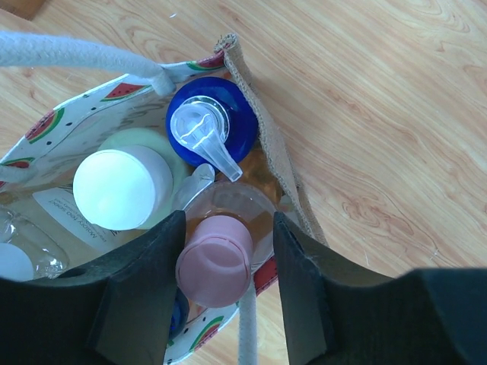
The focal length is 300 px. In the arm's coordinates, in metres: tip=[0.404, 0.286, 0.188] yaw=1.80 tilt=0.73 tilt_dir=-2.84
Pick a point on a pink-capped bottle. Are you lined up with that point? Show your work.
Pink-capped bottle: pixel (215, 261)
Spot straight below the gripper: (228, 219)
Gap right in the picture ~ -0.001 m
Gap up in the picture ~ -0.007 m
Picture right, in the arm's axes = (cos(yaw), sin(yaw)) = (cos(1.80), sin(1.80)) = (-0.227, 0.974)
Picture up, in the arm's axes = (-sin(yaw), cos(yaw)) = (-0.974, -0.227)
Move = gap right * picture right + gap up * picture up = -0.001 * (-0.227, 0.974) + (-0.007) * (-0.974, -0.227) = (0.007, 0.001) m
New position = tip + move = (0.404, 0.286) + (0.007, 0.001) = (0.411, 0.287) m
Distance to move = sqrt(0.007**2 + 0.001**2) = 0.007 m
Lined up (within 0.02 m)? 0.007 < 0.02, so yes
